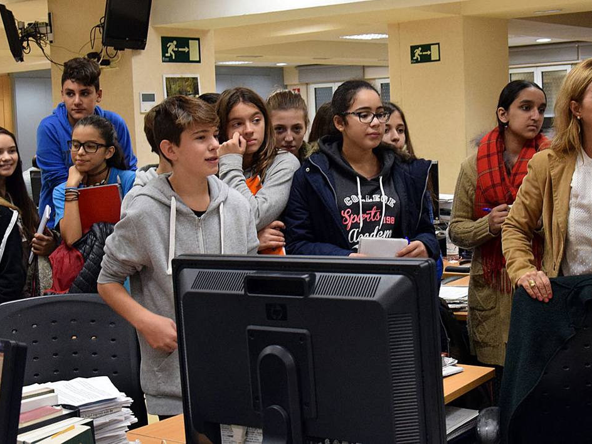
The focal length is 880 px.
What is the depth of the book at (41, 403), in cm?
191.2
